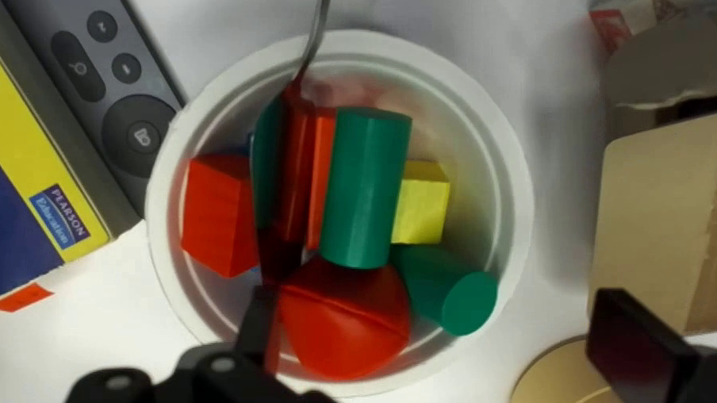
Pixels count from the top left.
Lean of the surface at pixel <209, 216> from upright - 52°
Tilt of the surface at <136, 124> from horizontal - 1°
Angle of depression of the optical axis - 73°
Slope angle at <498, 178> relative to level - 61°
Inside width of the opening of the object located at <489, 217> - 0.141m
